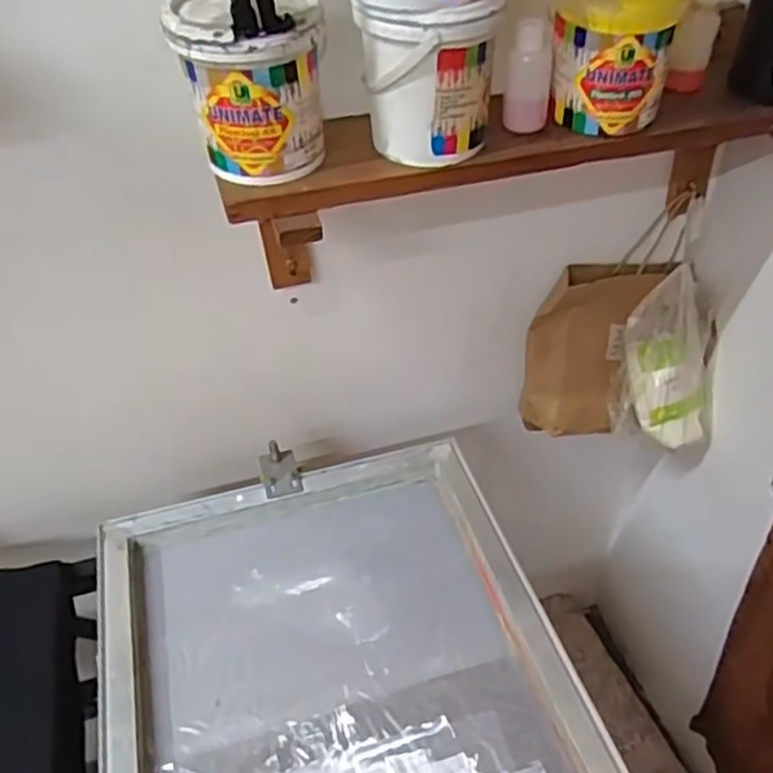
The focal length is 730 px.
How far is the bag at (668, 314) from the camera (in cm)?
104.5
